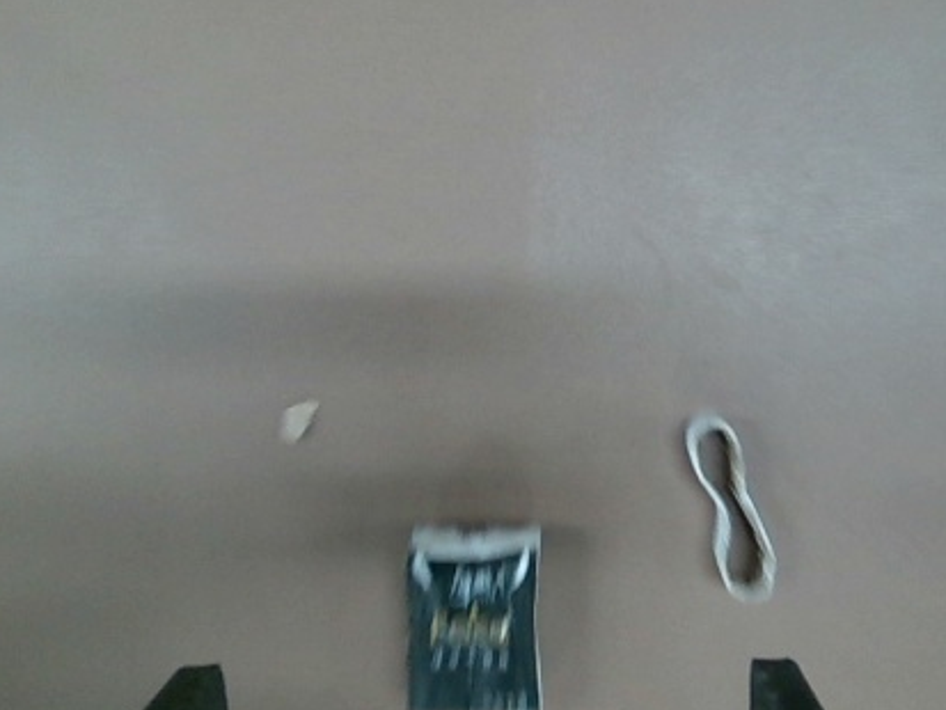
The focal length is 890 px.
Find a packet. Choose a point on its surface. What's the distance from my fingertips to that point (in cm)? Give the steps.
Where the fingertips would meet: at (490, 678), depth ≈ 16.4 cm
Packet: at (475, 624), depth ≈ 35.1 cm
Forward = object depth − fingertip depth = 35.1 − 16.4 = 18.7 cm
Right of the fingertips ≈ -1.8 cm
Down from the fingertips ≈ 4.6 cm
Straight-line distance = √(forward² + right² + down²) = √(18.7² + (-1.8)² + 4.6²) = 19.3 cm
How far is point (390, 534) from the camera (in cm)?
37.5
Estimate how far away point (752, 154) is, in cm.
34.6
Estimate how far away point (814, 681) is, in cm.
36.8
